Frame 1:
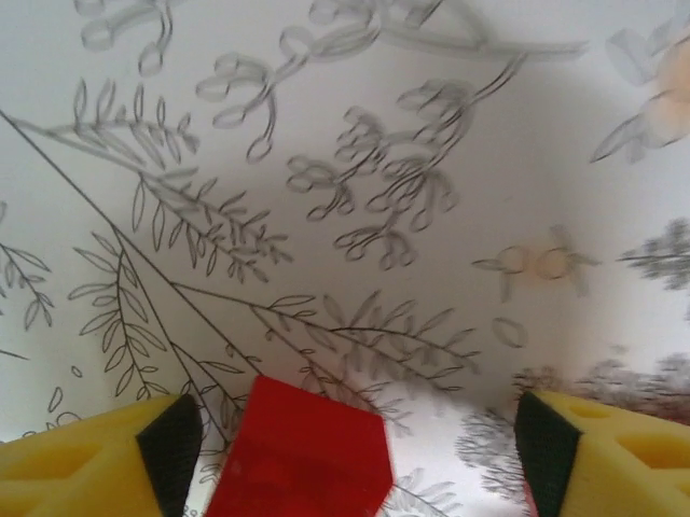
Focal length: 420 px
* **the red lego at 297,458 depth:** 3.2 inches
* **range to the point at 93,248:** 3.3 inches
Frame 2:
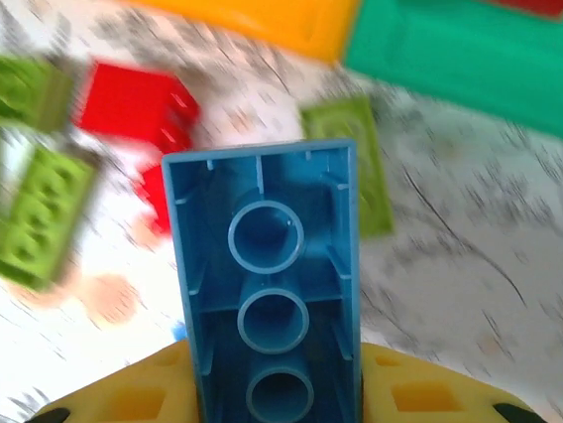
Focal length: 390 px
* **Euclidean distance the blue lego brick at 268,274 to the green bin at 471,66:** 4.6 inches
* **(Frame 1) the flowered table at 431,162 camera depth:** 3.2 inches
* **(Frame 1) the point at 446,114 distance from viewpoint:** 3.1 inches
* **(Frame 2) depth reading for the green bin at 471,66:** 5.7 inches
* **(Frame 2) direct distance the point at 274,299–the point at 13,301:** 6.6 inches
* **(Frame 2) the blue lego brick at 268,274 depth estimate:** 3.2 inches
